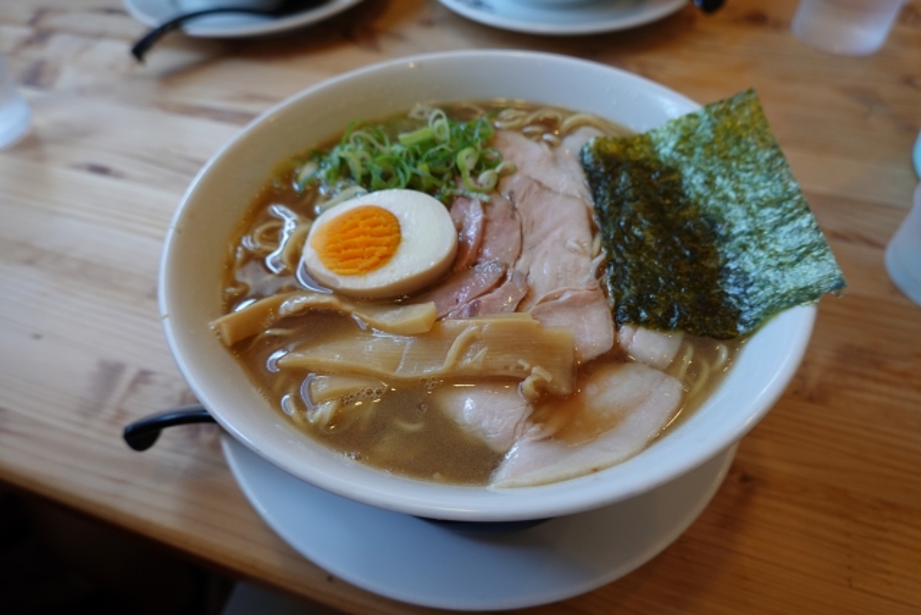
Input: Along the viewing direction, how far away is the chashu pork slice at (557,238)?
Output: 11.4 inches
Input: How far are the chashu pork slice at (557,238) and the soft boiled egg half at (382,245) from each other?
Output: 2.5 inches
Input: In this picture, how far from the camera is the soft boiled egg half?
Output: 10.8 inches
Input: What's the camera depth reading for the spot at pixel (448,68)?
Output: 12.9 inches
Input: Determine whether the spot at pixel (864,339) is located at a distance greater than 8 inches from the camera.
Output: yes
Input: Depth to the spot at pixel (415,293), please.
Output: 10.8 inches
